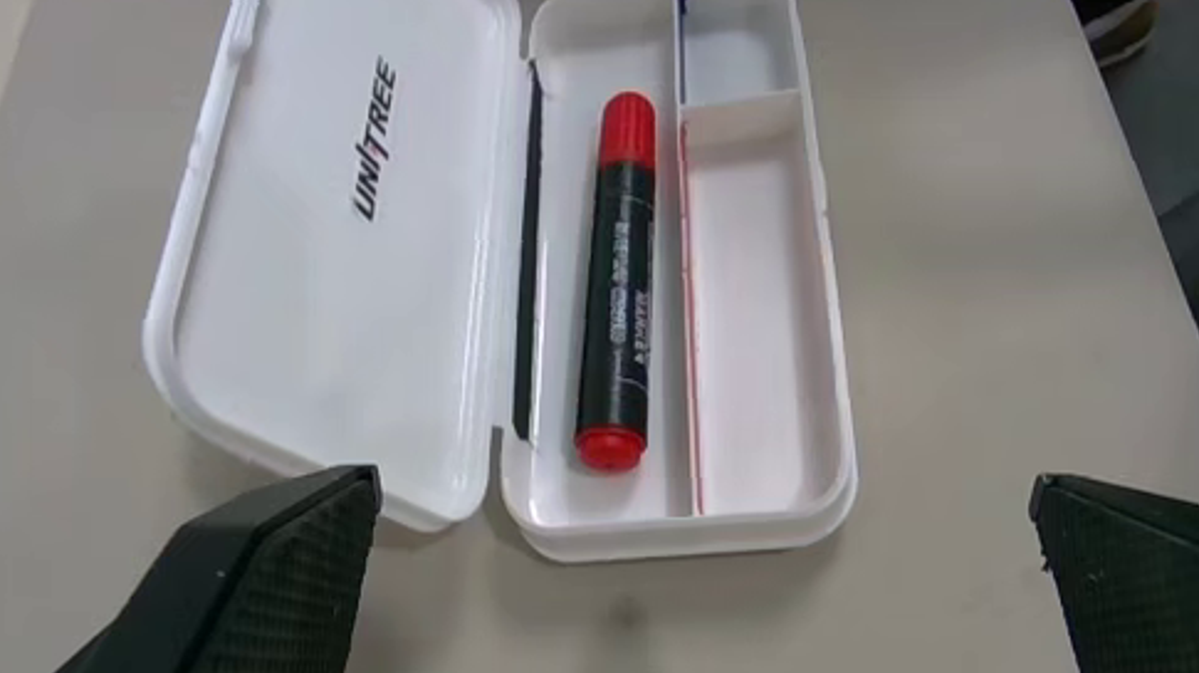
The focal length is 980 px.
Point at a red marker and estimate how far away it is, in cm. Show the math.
Pixel: (619, 278)
Edge pixels: (590, 281), (652, 283)
Size in pixels = sqrt((652 - 590)**2 + (283 - 281)**2) = 62 px
Real size ~ 1.7 cm
Distance from the camera = focal length * real size / size in pixels = 980 * 1.7 / 62 = 26.9 cm
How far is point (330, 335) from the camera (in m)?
0.215
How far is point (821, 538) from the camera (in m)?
0.237
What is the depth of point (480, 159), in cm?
28.8
